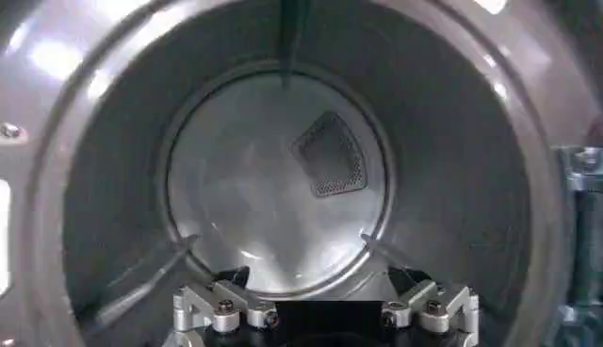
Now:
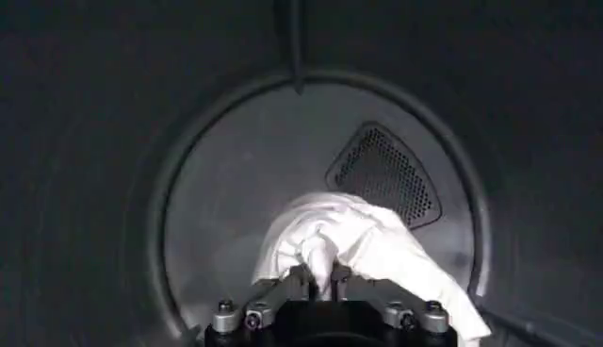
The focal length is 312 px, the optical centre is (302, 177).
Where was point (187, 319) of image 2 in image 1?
[181, 231]
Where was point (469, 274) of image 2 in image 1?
[375, 225]
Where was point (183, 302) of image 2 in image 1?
[179, 219]
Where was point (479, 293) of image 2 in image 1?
[377, 238]
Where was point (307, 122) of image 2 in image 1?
[286, 104]
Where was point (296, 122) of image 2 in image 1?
[278, 102]
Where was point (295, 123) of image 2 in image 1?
[277, 103]
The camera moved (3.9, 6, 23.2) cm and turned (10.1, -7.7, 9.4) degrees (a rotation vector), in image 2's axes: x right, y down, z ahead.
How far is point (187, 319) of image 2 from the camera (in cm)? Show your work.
Same point in image 1: (181, 231)
Lens distortion: small
Corrected for the turn = (181, 231) rotated by (-10.1, 7.7, -9.4) degrees = (237, 303)
Disparity in x = 237 − 187 = 50 px
Pixels from centre = 237 − 302 = -65 px
Depth = (focal length × move right − pixels from centre × move ahead) ÷ disparity = (312 × 3.9 − (-65) × 23.2) ÷ 50 = (1216.8 − (-1508)) ÷ 50 = 2724.8 ÷ 50 = 54.5 cm
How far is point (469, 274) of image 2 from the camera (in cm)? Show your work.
Same point in image 1: (375, 225)
Lens distortion: small
Corrected for the turn = (375, 225) rotated by (-10.1, 7.7, -9.4) degrees = (437, 269)
Disparity in x = 437 − 469 = -32 px
Pixels from centre = 437 − 302 = 135 px
Depth = (focal length × move right − pixels from centre × move ahead) ÷ disparity = (312 × 3.9 − 135 × 23.2) ÷ (-32) = (1216.8 − 3132) ÷ (-32) = -1915.2 ÷ (-32) = 59.9 cm
